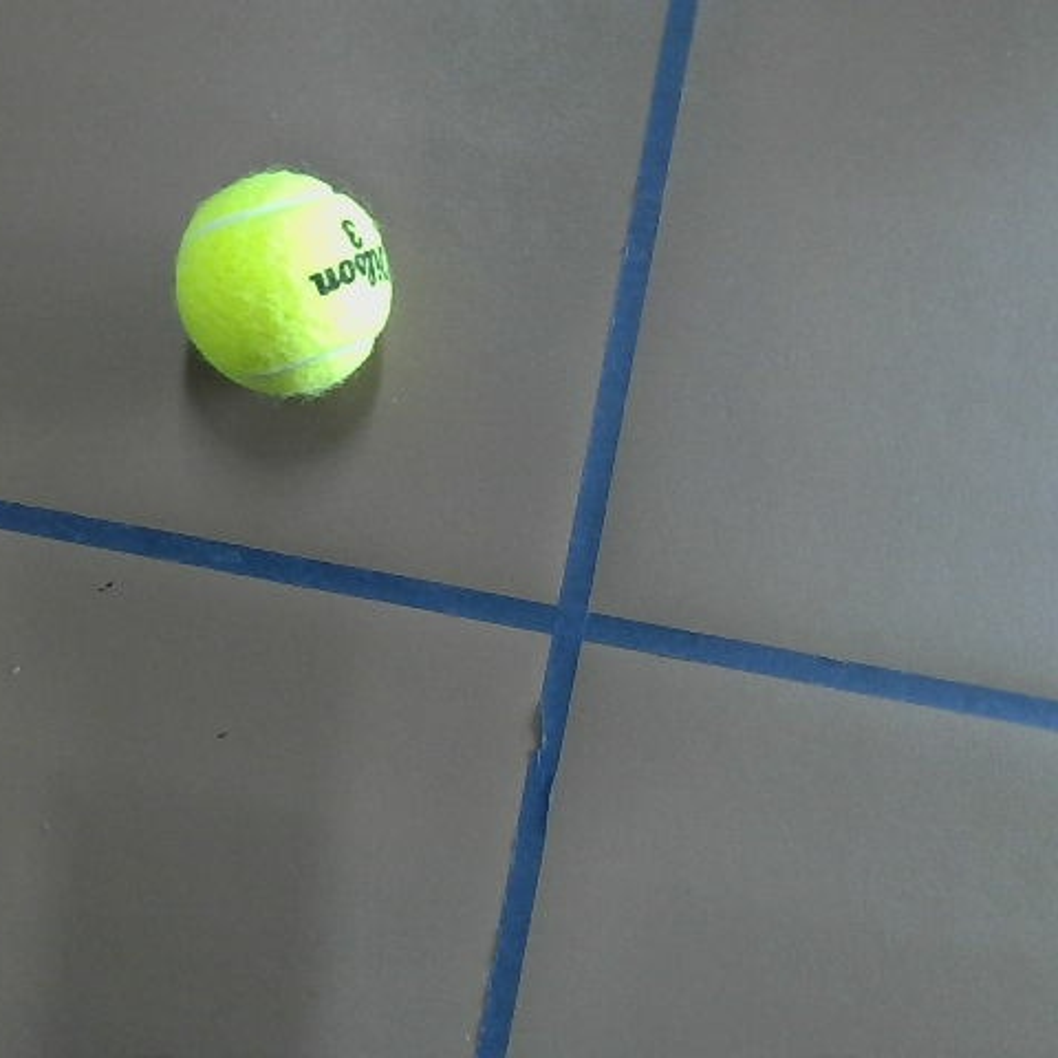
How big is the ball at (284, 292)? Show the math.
True size: about 6.7 cm
Edges: (284, 170), (284, 395)
Size in pixels = 395 - 170 = 225 px
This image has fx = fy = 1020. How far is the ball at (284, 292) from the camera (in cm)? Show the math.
Distance = focal length * true size / size in pixels = 1020 * 6.7 / 225 = 30.4 cm
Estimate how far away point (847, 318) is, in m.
0.36
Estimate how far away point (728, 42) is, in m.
0.36
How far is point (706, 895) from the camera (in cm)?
34.5
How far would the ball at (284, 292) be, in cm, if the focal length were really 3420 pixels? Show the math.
Distance = focal length * true size / size in pixels = 3420 * 6.7 / 225 = 101.8 cm
